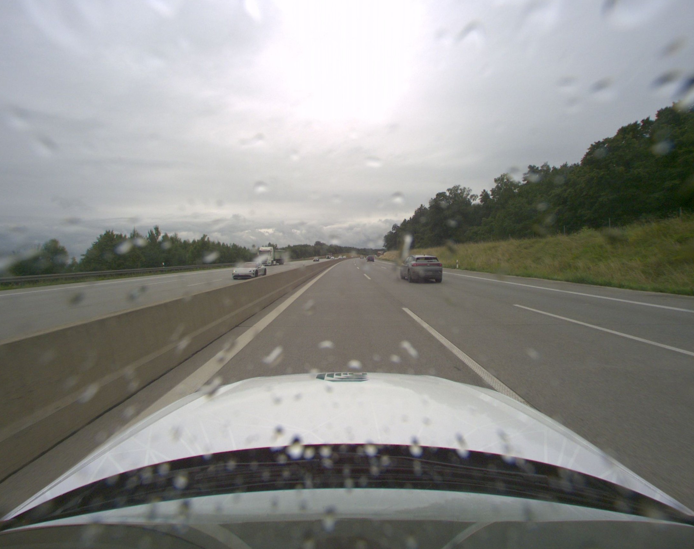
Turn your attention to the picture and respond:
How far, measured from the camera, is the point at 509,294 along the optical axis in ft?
40.2

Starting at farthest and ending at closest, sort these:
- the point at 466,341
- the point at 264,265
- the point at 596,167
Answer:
the point at 596,167
the point at 264,265
the point at 466,341

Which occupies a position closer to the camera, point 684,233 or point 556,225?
point 684,233

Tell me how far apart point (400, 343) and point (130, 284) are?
2290cm

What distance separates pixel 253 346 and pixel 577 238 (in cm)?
3058

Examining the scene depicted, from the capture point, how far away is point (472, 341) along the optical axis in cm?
549

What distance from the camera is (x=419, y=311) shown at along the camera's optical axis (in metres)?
8.63

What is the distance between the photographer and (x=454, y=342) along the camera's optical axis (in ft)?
18.0

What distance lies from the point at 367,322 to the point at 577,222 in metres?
37.9

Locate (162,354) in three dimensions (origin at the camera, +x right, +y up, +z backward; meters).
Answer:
(-2.48, -1.05, -4.16)

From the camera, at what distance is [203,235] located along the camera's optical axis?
5828 cm

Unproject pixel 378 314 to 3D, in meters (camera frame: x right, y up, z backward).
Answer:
(0.79, -1.02, -8.24)

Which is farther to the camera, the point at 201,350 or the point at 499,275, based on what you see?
the point at 499,275

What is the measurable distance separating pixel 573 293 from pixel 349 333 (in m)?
10.6

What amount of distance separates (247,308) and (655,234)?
25362 mm

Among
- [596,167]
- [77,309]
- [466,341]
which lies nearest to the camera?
[466,341]

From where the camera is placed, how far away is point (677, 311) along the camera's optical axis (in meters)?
8.34

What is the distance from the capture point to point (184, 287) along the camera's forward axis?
19.4 m

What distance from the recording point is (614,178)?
102 ft

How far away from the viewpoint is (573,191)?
35.3 metres

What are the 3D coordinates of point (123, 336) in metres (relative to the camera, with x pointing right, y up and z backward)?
(-2.57, -0.69, -3.55)

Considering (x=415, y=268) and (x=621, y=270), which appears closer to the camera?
(x=415, y=268)

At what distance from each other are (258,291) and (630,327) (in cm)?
883
